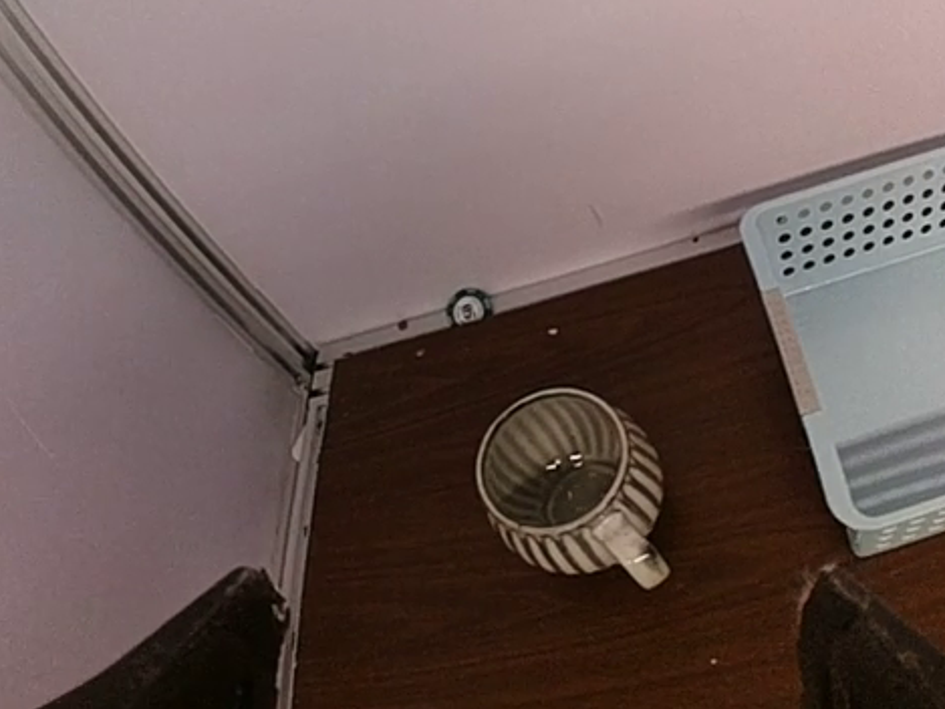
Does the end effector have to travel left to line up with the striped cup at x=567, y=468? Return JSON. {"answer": false}
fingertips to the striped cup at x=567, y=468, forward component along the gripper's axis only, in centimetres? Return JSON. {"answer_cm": 24}
